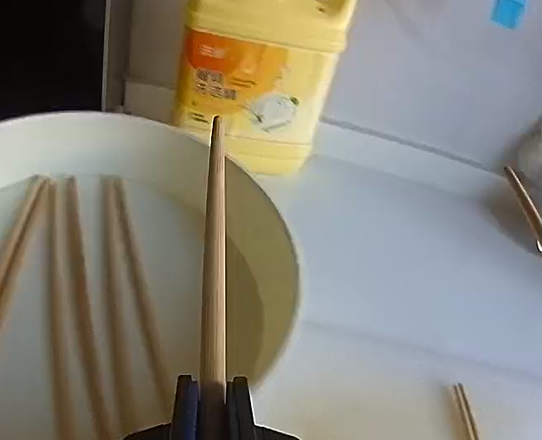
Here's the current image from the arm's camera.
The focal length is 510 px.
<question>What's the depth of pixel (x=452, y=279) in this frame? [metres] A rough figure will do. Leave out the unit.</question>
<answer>0.46</answer>
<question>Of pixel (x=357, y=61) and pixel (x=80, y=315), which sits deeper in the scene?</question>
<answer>pixel (x=357, y=61)</answer>
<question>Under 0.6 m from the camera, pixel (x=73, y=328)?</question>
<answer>yes</answer>
